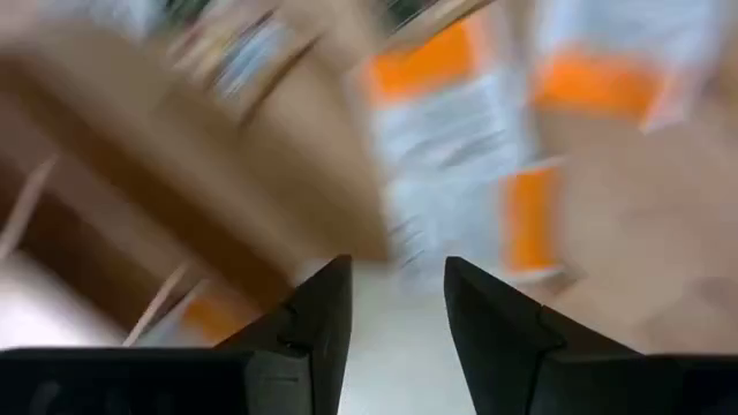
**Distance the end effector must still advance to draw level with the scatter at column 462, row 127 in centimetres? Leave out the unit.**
8.5

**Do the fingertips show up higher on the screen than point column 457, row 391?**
yes

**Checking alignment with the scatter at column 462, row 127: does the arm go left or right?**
right

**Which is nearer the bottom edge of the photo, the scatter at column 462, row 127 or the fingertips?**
the fingertips

